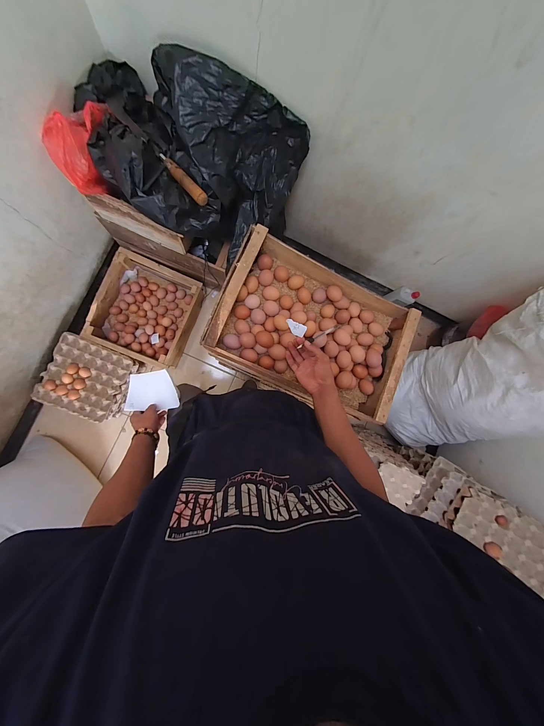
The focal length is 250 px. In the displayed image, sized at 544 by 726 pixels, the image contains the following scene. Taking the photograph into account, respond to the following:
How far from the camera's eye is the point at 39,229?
812 millimetres

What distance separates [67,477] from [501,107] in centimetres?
183.4

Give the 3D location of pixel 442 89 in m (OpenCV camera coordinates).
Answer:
(0.379, -0.606, 0.552)

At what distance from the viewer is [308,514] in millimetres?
234

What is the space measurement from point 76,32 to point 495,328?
5.253 feet

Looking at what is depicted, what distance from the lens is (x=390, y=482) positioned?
0.935m

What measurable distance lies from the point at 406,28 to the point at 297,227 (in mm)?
728

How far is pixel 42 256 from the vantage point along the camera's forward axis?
2.872 feet

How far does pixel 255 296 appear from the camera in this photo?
71.7 cm

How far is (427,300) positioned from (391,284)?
0.701 feet

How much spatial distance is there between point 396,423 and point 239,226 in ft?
3.750

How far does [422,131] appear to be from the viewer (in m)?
0.647

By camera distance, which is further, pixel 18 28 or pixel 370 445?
pixel 370 445

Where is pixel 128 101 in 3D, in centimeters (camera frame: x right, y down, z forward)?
(-44.2, -80.7, 76.9)

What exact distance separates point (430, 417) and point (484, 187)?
88.9cm

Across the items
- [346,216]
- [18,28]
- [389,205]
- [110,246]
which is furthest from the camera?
[110,246]

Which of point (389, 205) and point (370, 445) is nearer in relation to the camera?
point (389, 205)

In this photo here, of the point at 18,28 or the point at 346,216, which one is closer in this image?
the point at 18,28

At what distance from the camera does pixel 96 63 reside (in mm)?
760

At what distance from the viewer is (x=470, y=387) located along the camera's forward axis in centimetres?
89.5

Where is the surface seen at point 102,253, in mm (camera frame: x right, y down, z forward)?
(-784, -506, 1154)

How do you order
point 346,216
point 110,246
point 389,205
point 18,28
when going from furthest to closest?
point 110,246 → point 346,216 → point 389,205 → point 18,28

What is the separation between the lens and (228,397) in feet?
1.865
